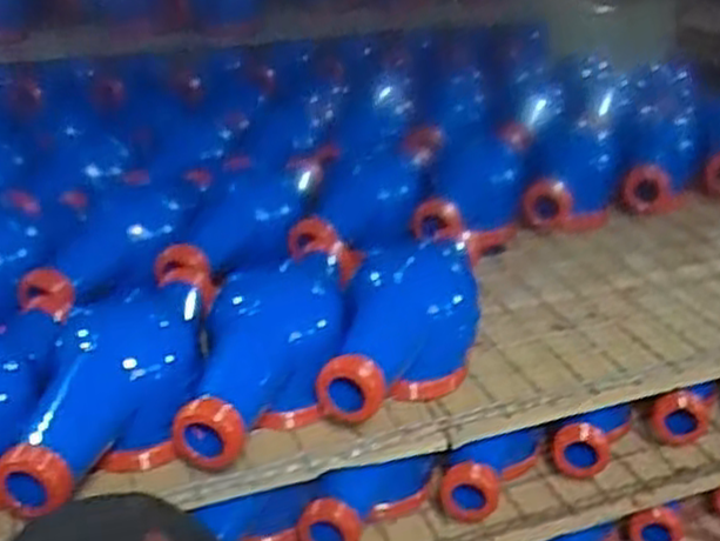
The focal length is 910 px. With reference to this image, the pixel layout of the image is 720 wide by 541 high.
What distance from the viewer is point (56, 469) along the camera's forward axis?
1.564ft

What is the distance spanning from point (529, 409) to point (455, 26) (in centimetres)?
80.0

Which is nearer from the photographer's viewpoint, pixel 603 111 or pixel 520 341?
pixel 520 341

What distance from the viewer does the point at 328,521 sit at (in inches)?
22.74

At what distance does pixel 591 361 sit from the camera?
2.137ft

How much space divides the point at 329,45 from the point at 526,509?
68.8 cm

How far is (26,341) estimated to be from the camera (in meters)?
0.55

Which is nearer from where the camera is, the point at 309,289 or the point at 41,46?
the point at 309,289

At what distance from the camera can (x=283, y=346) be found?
22.35 inches

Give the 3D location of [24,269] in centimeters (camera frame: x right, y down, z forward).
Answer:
(-25.0, 0.0, 68.1)

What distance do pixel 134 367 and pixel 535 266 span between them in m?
0.40

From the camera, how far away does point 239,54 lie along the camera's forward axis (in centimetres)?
117.8

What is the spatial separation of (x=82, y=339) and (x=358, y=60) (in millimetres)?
726

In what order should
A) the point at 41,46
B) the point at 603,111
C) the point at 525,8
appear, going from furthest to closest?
1. the point at 525,8
2. the point at 41,46
3. the point at 603,111

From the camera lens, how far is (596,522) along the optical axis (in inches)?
26.35

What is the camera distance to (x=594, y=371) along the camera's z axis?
2.096ft

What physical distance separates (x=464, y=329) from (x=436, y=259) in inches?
1.98

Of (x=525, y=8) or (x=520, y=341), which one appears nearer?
(x=520, y=341)

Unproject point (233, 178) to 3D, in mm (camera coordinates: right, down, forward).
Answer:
(-103, -75, 744)

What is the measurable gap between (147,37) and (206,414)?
796 mm

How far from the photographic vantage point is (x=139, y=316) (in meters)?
0.54

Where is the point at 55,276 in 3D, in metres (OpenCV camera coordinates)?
(-0.215, 0.005, 0.647)

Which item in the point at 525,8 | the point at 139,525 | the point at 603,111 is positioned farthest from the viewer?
the point at 525,8
